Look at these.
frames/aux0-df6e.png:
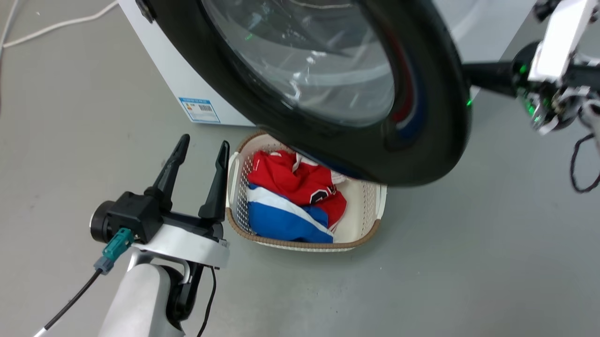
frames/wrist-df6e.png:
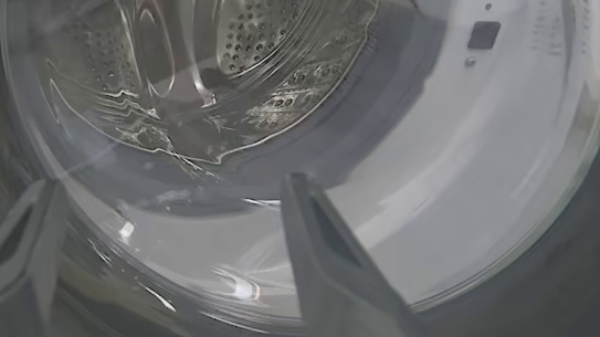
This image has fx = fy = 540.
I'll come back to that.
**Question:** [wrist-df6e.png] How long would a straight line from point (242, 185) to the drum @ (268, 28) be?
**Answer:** 13.1 cm

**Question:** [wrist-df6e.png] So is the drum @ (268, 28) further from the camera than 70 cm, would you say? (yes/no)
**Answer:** no

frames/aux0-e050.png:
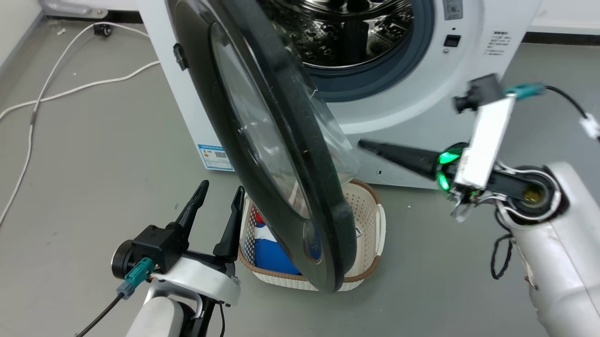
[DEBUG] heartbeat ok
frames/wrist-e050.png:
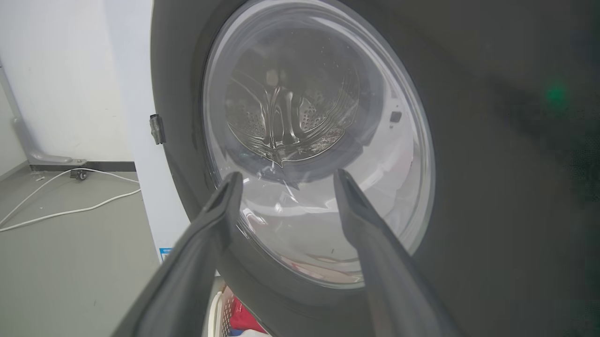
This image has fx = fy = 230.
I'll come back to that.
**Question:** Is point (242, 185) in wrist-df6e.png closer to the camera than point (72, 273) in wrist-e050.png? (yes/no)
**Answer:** yes

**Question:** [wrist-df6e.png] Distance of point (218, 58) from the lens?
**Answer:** 43.0 cm

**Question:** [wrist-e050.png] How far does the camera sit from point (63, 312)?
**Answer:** 50.6 cm

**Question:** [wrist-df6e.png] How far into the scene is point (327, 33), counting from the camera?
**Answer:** 43.8 cm

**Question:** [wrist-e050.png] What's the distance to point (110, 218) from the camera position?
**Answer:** 78.3 cm

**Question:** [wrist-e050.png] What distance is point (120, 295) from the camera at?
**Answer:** 56.1 cm

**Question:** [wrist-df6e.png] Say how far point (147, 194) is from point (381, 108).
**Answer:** 20.2 cm

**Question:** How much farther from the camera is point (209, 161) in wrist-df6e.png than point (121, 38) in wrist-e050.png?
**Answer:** 13.0 cm

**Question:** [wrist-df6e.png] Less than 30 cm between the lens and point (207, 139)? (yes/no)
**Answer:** no

